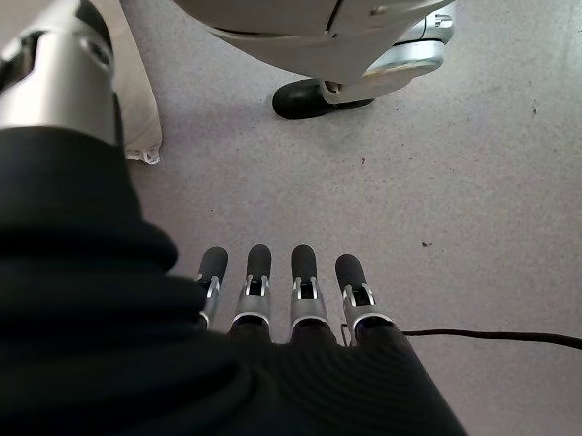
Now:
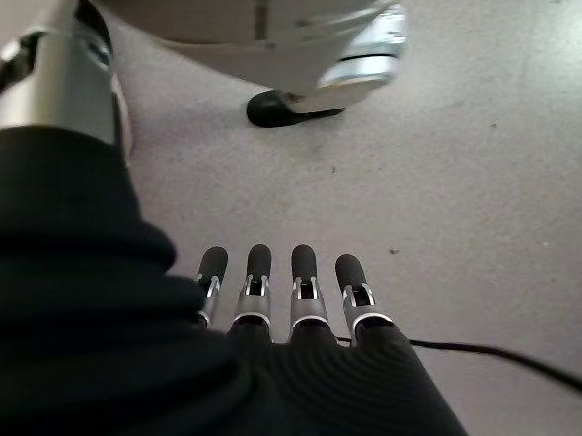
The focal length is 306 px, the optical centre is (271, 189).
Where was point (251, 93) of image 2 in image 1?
[278, 84]
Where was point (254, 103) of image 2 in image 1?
[280, 94]
